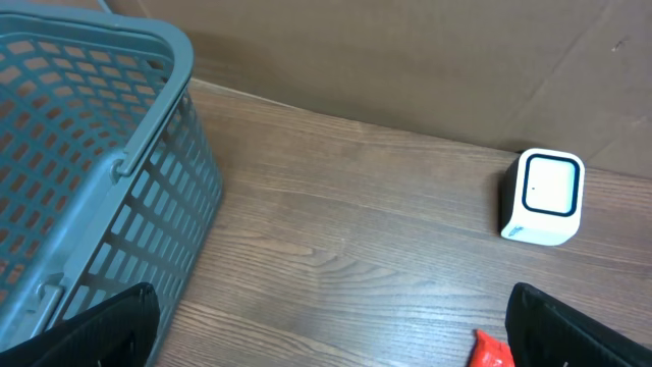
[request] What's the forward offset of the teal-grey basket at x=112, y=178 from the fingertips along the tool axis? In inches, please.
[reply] 7.0
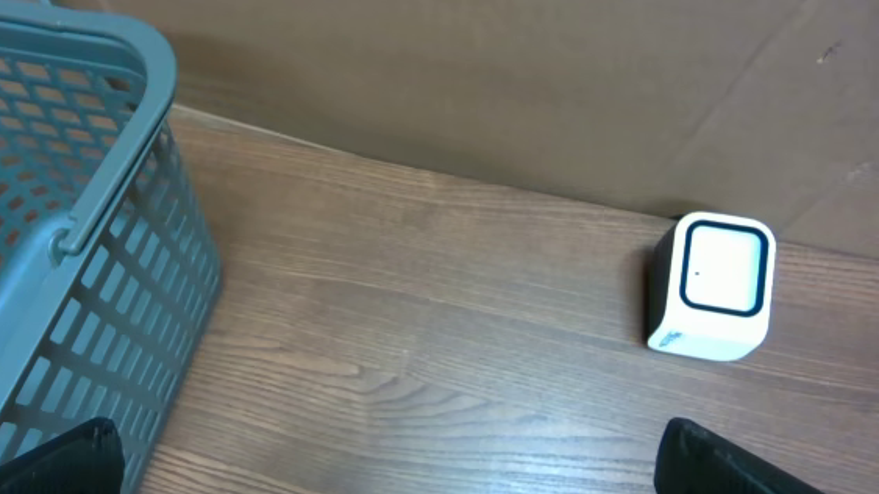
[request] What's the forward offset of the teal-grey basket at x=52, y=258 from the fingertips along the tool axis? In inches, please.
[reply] 7.1
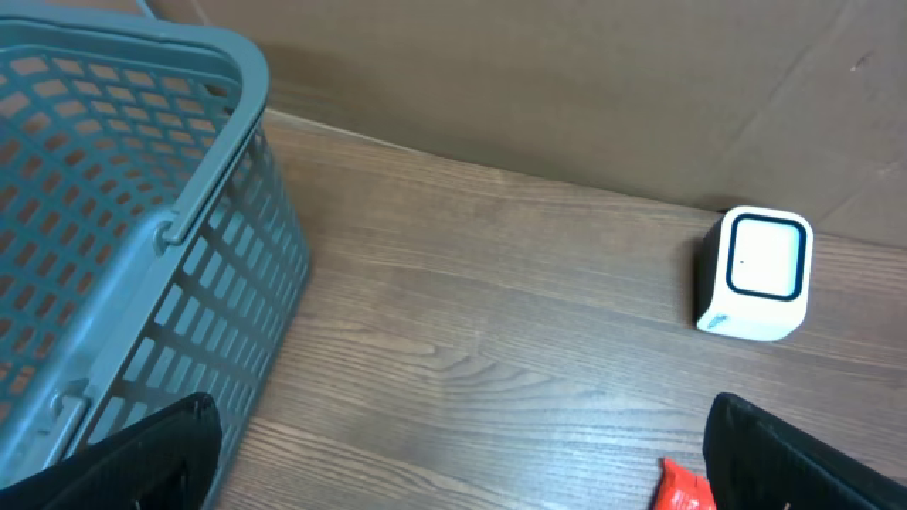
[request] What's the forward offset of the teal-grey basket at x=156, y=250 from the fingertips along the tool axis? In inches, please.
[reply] 7.0
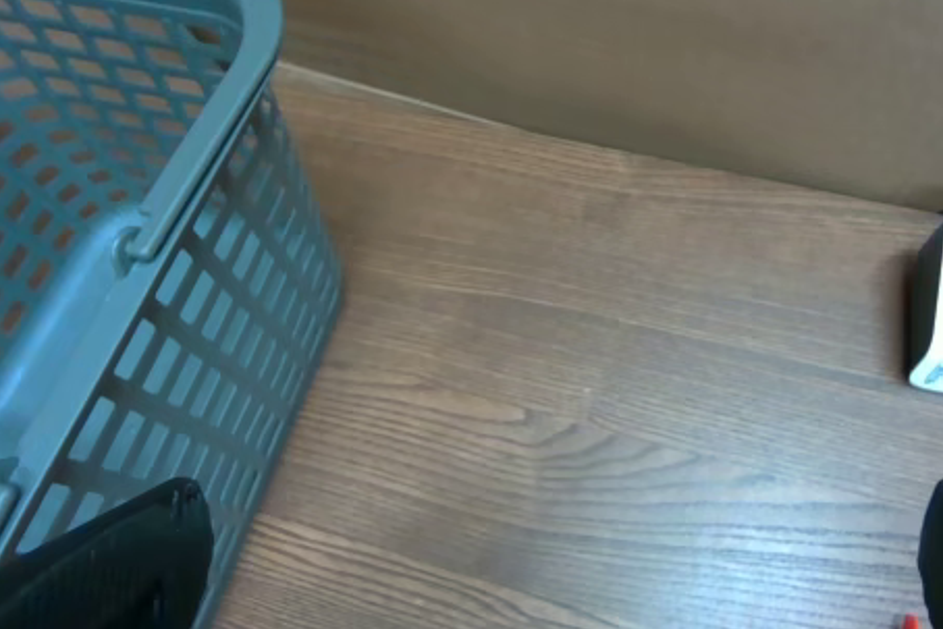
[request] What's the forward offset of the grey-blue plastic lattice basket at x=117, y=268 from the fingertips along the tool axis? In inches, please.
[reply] 7.0
